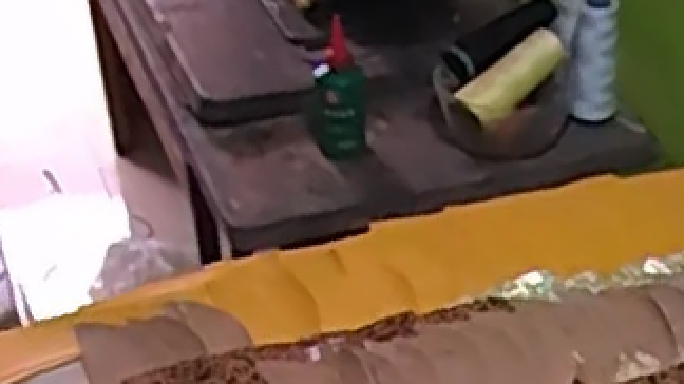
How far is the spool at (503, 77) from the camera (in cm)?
109.0
